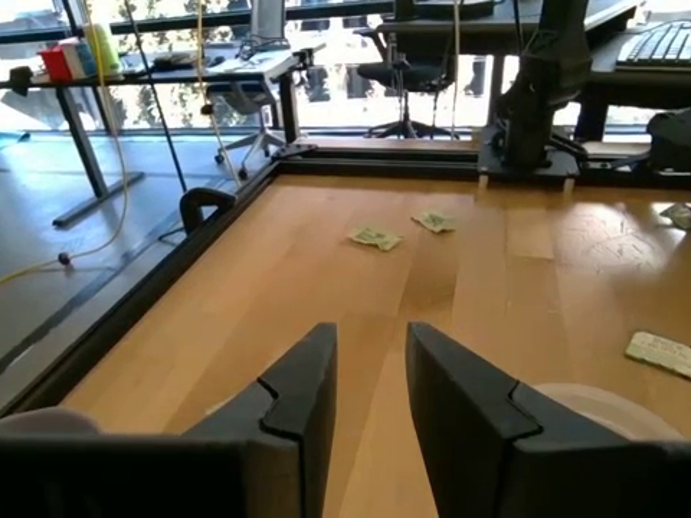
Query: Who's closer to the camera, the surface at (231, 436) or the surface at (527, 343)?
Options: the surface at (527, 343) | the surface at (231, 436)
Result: the surface at (231, 436)
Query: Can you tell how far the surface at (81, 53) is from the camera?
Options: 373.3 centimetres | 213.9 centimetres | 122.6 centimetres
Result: 213.9 centimetres
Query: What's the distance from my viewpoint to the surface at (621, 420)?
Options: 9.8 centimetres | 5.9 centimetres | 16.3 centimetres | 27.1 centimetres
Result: 27.1 centimetres
